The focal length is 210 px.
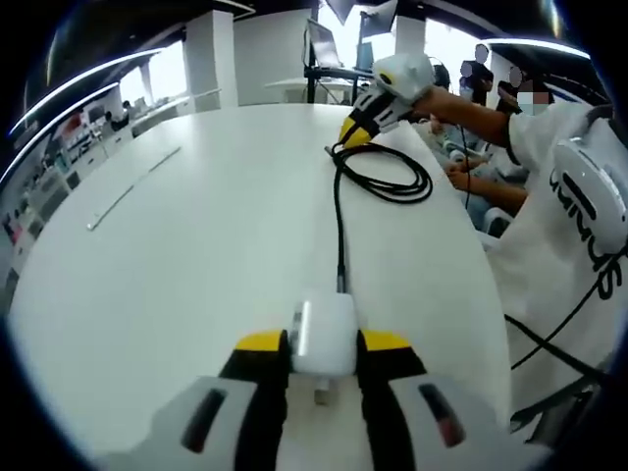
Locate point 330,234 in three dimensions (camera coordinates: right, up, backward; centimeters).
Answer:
(1.1, 0.0, -19.8)

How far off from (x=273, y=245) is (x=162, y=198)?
213 mm

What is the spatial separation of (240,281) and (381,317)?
0.376 feet

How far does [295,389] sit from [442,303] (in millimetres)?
130

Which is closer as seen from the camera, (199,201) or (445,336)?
(445,336)

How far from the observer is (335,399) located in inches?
3.86

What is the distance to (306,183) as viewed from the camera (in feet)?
0.849

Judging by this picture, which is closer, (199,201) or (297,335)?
(297,335)

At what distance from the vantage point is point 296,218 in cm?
21.3

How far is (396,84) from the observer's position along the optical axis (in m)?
0.212

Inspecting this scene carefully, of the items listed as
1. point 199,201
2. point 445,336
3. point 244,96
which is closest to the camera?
point 445,336

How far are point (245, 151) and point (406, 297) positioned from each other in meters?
0.342

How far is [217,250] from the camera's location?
18.0cm

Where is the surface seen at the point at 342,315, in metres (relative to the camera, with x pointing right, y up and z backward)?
(0.013, -0.044, -0.105)

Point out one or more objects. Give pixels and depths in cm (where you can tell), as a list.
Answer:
- white charger adapter (323, 337): 9.2 cm
- black Type-C cable (340, 226)
- white tabletop (195, 244): 18.5 cm

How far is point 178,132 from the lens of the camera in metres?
0.507

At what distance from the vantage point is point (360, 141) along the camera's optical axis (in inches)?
11.75

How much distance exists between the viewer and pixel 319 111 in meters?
0.564
